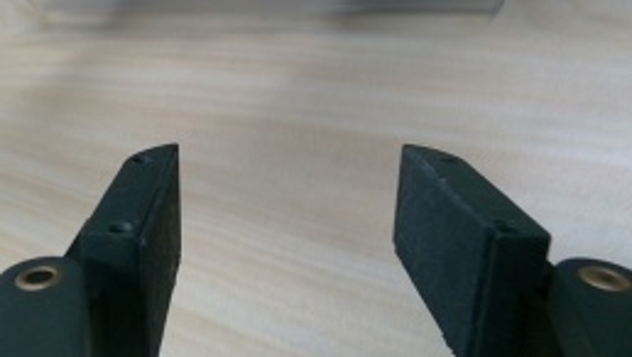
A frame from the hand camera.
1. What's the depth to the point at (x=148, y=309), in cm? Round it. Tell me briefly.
The camera is separated from the point at (x=148, y=309) by 7cm.
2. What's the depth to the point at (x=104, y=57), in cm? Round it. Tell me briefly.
In camera coordinates, the point at (x=104, y=57) has a depth of 29cm.
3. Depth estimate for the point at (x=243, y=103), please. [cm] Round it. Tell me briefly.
From the viewpoint of this photo, the point at (x=243, y=103) is 23cm away.
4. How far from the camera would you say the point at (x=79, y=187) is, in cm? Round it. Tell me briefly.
The point at (x=79, y=187) appears at a camera distance of 24cm.
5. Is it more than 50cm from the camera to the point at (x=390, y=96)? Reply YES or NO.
NO.
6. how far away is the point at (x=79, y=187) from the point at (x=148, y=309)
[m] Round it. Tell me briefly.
The point at (x=79, y=187) lies at a distance from the point at (x=148, y=309) of about 0.19m.
